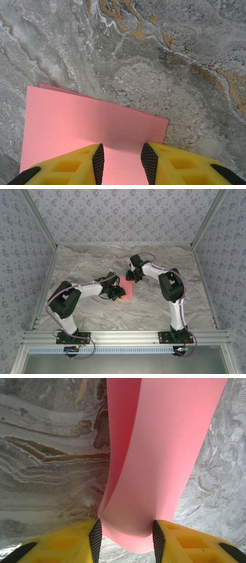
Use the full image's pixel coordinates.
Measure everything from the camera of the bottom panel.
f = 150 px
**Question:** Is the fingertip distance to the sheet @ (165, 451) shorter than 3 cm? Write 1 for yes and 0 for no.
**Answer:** 0

